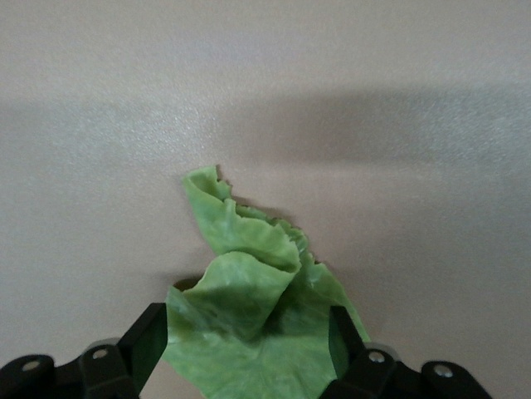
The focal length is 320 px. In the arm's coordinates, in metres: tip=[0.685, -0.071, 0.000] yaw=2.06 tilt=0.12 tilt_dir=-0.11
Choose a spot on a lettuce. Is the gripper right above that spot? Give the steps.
Lettuce: at (249, 291)
Going straight down, the gripper lands at: (247, 324)
Error right in the picture ~ 0.003 m
Error up in the picture ~ 0.023 m
Picture right, in the arm's axes = (cos(yaw), sin(yaw)) = (cos(2.06), sin(2.06)) = (-0.470, 0.883)
Picture up, in the arm's axes = (-sin(yaw), cos(yaw)) = (-0.883, -0.470)
Move = error right * picture right + error up * picture up = 0.003 * (-0.470, 0.883) + 0.023 * (-0.883, -0.470) = (-0.022, -0.008) m
Target = tip + move = (0.685, -0.071) + (-0.022, -0.008) = (0.663, -0.079) m
Length of the move = sqrt((-0.022)**2 + (-0.008)**2) = 0.023 m
Lined up (within 0.02 m)? 0.023 >= 0.02, so no
